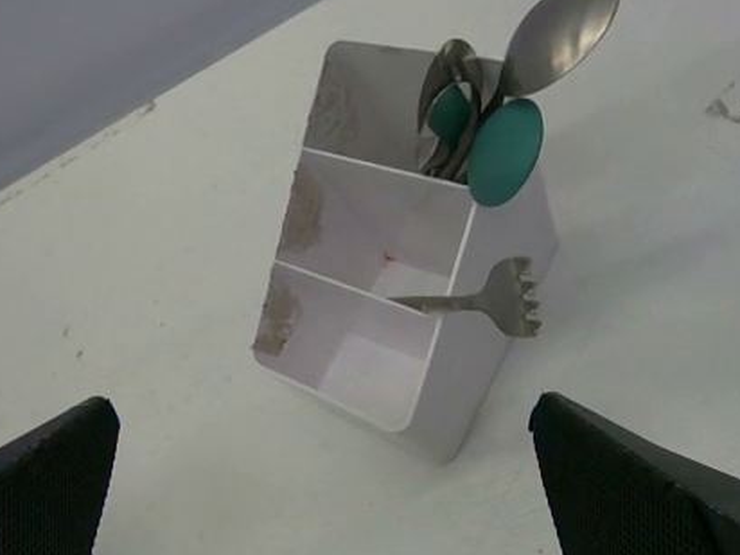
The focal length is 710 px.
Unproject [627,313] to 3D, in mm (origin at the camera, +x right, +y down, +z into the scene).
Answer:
(128, 18, 359)

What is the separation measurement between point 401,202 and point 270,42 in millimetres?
291

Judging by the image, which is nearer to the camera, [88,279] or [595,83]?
[595,83]

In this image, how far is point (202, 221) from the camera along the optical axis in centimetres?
50.2

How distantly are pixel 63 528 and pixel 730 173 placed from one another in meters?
0.362

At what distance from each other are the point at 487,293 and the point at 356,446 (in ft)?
0.549

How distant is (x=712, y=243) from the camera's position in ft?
1.179

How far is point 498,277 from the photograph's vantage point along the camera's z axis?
0.241m

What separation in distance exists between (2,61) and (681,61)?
500mm

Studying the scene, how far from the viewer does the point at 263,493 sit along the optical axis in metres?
0.389

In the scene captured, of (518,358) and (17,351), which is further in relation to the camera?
(17,351)

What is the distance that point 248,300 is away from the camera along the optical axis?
1.490 feet

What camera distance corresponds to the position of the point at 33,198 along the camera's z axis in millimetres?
594

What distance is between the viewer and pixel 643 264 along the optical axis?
0.367 meters

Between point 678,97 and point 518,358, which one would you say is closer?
point 518,358

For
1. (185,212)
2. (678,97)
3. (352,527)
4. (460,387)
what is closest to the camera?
(460,387)

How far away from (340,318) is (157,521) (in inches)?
6.57

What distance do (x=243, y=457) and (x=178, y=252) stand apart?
0.547 feet

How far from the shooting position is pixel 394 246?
39.2 centimetres

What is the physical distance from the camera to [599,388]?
347 mm

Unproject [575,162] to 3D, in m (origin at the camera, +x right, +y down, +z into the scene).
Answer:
(0.116, -0.065, 0.409)

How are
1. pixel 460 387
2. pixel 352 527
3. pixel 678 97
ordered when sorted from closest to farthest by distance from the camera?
pixel 460 387
pixel 352 527
pixel 678 97

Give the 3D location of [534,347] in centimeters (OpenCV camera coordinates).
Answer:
(8.5, 3.6, 36.9)
